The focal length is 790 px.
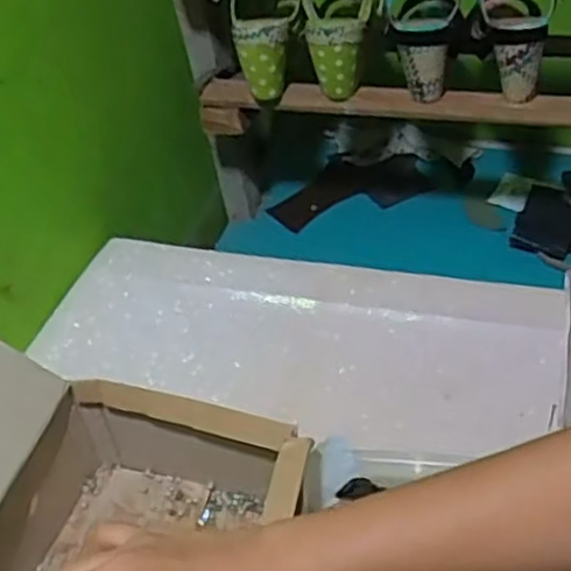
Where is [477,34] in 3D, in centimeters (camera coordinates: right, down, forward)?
(22.8, -30.0, 91.0)

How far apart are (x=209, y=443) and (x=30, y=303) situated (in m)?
0.27

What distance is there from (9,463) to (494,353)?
41.9 cm

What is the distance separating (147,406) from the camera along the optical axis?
621 mm

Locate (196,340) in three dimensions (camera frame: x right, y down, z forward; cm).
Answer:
(-8.8, 5.5, 80.6)

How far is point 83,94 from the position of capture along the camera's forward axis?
90.6 cm

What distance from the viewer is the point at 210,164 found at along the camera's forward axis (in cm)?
110.8

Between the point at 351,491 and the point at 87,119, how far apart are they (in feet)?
1.66

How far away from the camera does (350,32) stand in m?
0.83

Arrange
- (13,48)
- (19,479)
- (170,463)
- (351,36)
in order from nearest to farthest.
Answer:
(19,479) → (170,463) → (13,48) → (351,36)

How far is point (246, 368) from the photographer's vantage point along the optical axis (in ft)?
2.51

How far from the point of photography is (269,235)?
3.662ft

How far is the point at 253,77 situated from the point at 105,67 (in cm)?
16.8

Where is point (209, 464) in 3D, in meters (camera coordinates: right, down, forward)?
(-0.060, 0.144, 0.655)

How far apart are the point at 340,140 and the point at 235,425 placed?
0.75 m

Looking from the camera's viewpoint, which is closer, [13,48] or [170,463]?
[170,463]

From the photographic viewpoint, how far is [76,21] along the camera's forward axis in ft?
2.85

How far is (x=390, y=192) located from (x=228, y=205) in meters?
0.24

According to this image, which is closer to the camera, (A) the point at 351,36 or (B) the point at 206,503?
(B) the point at 206,503

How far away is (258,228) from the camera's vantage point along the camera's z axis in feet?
3.65

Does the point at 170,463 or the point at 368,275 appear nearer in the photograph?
the point at 170,463

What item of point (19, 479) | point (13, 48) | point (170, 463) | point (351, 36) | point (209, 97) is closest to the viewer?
point (19, 479)

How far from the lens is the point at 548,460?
1.263ft
